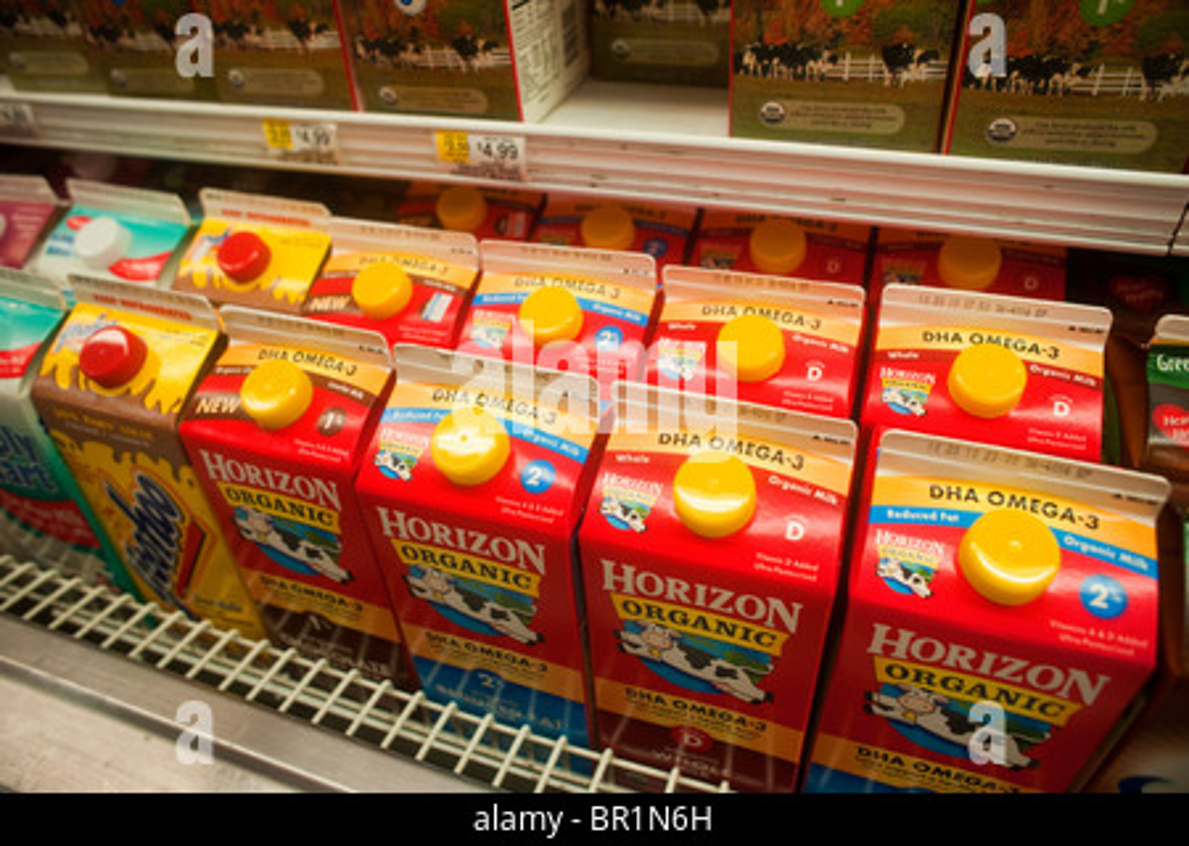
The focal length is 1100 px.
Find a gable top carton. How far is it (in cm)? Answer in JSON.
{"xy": [484, 532], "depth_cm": 55.4}
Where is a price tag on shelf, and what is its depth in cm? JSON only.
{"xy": [484, 154], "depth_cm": 60.1}
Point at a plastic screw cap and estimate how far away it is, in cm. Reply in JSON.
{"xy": [1010, 556], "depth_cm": 48.1}
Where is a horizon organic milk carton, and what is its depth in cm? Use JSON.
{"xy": [712, 580], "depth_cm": 52.1}
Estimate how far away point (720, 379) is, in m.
0.575
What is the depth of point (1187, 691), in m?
0.465
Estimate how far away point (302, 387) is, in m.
0.593
